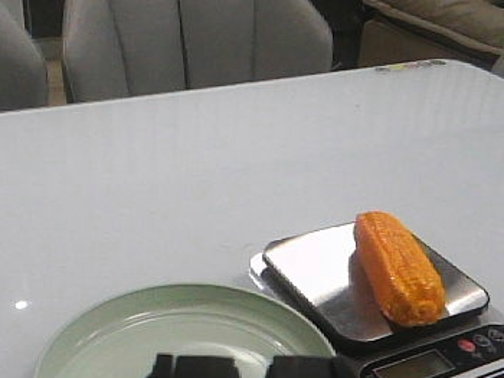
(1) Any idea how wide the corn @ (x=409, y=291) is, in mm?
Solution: I'd put it at 46 mm.
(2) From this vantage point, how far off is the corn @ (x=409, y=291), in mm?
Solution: The camera is 474 mm from the corn @ (x=409, y=291).
